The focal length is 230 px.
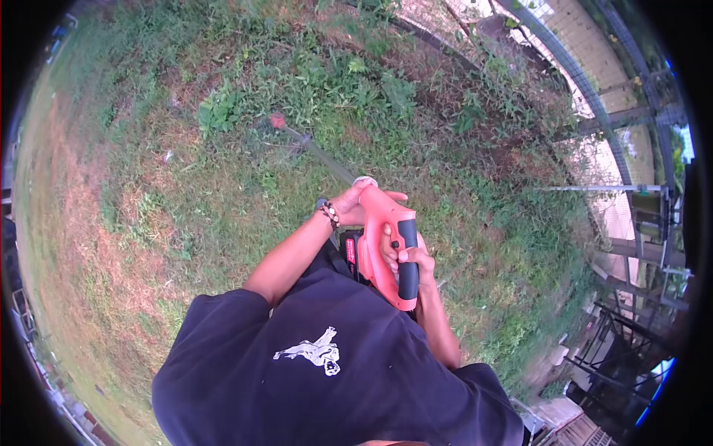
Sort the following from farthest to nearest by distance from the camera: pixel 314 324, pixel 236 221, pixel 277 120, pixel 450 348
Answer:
pixel 236 221 → pixel 277 120 → pixel 450 348 → pixel 314 324

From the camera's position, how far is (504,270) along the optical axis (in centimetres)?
139.4

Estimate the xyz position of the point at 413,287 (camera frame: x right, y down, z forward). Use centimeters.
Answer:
(10.4, 11.8, 35.3)

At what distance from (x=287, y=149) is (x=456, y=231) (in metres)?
1.133

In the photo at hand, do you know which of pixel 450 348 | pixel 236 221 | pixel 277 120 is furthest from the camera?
pixel 236 221

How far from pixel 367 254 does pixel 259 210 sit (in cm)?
101.8

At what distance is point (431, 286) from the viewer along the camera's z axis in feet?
1.227

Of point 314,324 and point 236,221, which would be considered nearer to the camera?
point 314,324

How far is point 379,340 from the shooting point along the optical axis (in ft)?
0.825

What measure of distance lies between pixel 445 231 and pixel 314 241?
1.125m

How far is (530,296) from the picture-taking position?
1.419m

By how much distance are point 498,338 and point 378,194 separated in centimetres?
186.1

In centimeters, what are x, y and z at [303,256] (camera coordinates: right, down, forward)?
(-8.6, 7.6, 41.5)

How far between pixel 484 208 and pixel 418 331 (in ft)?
4.188

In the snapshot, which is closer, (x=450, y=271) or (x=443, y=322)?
(x=443, y=322)

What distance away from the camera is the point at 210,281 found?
3.865 feet

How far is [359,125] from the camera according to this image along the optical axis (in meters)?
1.274

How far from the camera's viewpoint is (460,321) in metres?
1.406

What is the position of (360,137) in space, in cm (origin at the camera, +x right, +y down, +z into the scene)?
(5.9, -46.4, 129.9)

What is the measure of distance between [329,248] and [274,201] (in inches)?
31.96

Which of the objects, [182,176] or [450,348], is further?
[182,176]

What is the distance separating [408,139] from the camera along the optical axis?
4.282ft

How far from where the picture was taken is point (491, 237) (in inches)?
55.13
